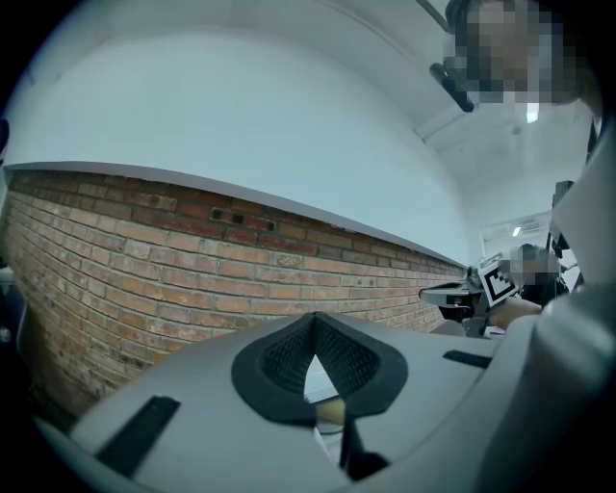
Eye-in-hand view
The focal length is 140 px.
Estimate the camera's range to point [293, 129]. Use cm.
47.1 cm.
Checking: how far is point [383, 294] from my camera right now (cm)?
74.6 cm.
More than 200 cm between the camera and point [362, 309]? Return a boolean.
False
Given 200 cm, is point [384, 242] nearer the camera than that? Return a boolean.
True
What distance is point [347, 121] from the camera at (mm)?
638 mm.
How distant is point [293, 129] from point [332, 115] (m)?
0.307 m.
